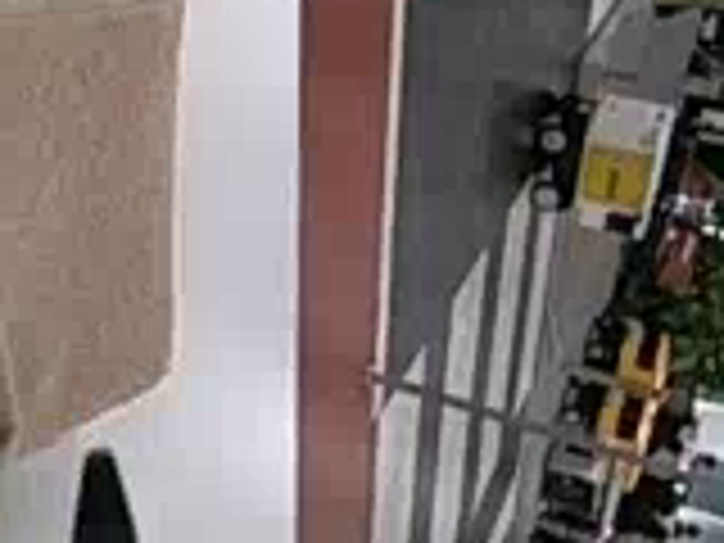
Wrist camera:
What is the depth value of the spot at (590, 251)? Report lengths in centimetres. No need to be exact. 878
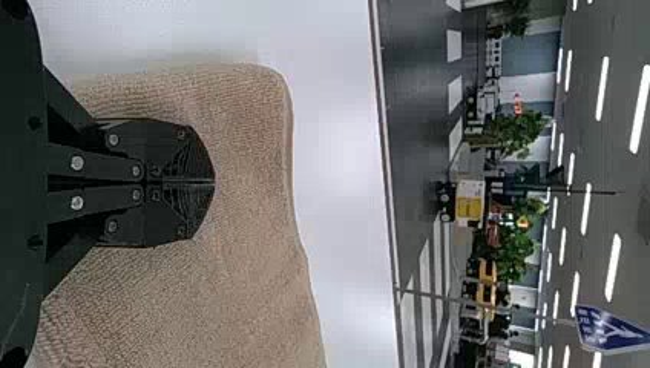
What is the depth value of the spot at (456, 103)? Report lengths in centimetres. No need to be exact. 694
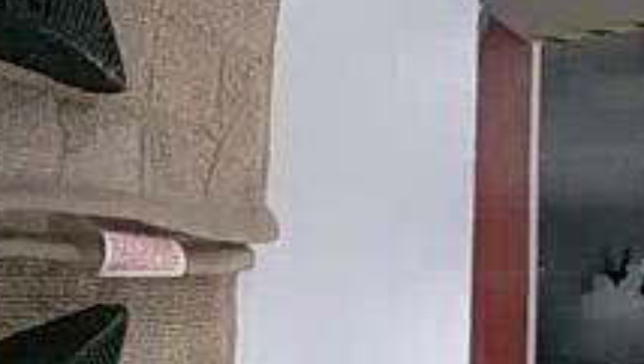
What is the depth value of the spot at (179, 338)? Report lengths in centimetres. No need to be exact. 23
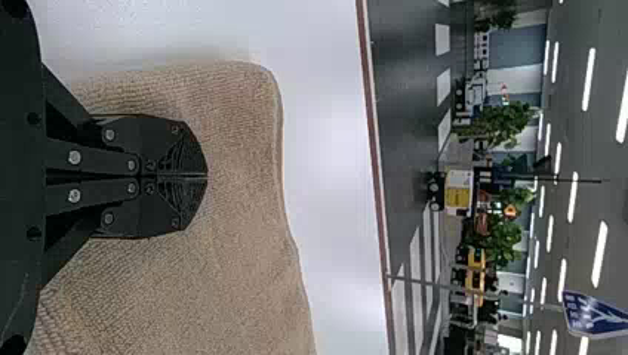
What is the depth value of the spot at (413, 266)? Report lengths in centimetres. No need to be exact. 469
